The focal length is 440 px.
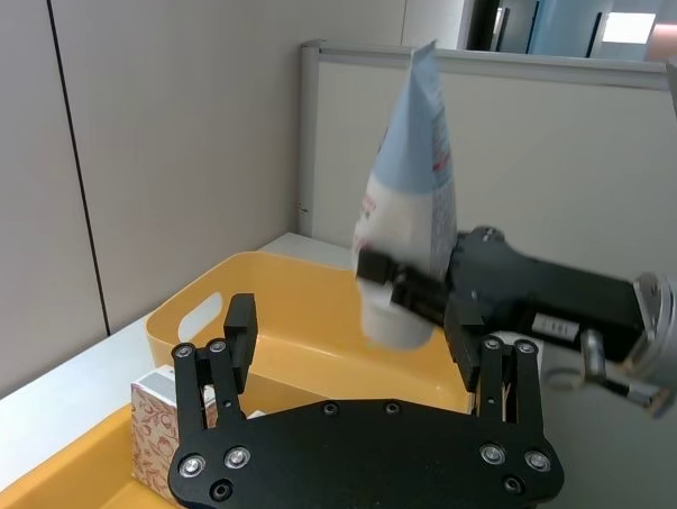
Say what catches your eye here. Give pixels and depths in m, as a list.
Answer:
- pale framed partition [517,152]: 0.659 m
- bright panel [629,29]: 2.576 m

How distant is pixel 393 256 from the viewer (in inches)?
9.61

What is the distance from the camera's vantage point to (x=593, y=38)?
2.641 m

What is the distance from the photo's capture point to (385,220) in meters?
0.233

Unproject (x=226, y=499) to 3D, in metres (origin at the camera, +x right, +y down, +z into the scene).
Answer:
(-0.025, 0.054, 0.097)

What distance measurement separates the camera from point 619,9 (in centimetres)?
256.4

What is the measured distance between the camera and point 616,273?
2.152ft

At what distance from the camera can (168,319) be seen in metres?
0.416

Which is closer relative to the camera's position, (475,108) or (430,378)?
(430,378)

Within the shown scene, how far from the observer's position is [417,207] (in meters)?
0.221

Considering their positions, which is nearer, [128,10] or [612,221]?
[128,10]

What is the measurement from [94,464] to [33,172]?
27.8cm

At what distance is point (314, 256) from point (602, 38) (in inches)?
108.26

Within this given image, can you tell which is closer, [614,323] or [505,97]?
[614,323]

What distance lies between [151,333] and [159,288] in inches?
10.15

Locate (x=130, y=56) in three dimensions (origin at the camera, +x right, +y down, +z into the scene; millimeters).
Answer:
(-227, -216, 476)

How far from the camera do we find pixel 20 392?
449mm

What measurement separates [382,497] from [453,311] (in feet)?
0.286
